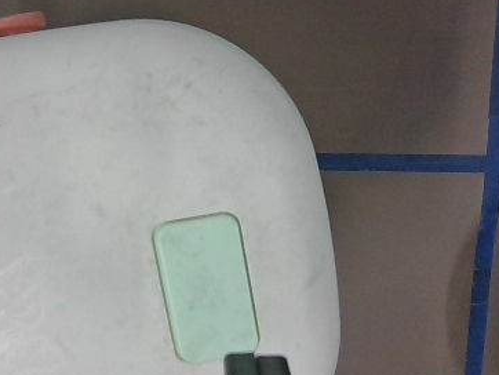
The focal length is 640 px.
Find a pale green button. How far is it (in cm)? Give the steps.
Location: (200, 251)
Edge pixels: (194, 218), (218, 358)
Span in the image = sqrt((218 - 194)**2 + (358 - 218)**2) = 142 px
True span ~ 4.4 cm
Depth = focal length * true span / span in the image = 640 * 4.4 / 142 = 19.8 cm
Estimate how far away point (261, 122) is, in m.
0.18
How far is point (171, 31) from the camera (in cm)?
19.1
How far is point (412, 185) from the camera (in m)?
0.36
